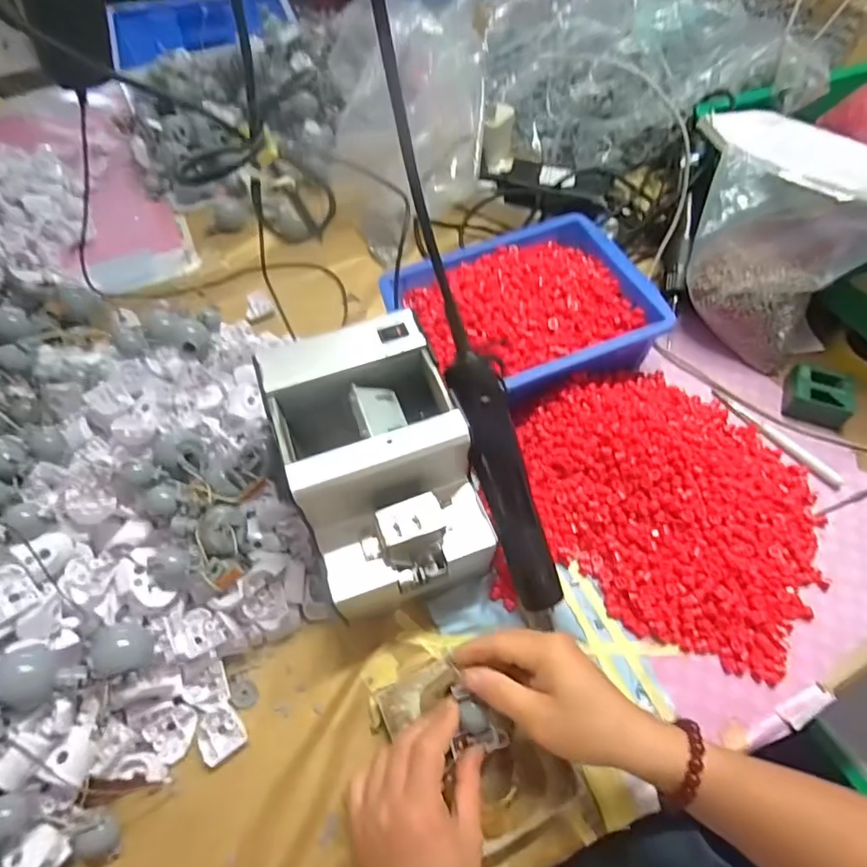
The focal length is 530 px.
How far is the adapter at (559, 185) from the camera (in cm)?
62.6
